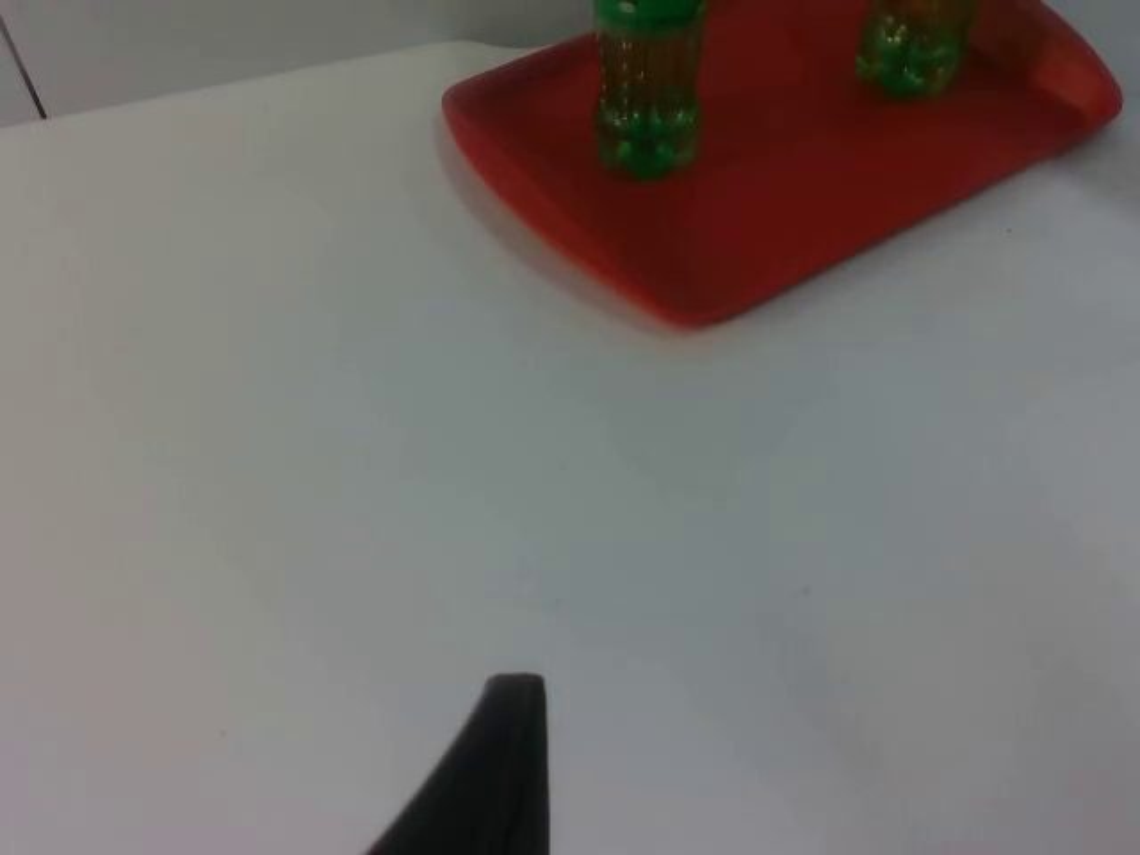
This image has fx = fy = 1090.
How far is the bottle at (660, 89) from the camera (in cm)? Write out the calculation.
True size ≈ 5.2 cm
Edges: (601, 89), (695, 89)
Size in pixels = 695 − 601 = 94 px
Depth = focal length × true size ÷ size in pixels = 1090 × 5.2 ÷ 94 = 60.3 cm
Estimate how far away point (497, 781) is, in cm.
9.1
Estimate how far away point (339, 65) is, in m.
0.726
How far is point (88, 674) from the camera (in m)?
0.441
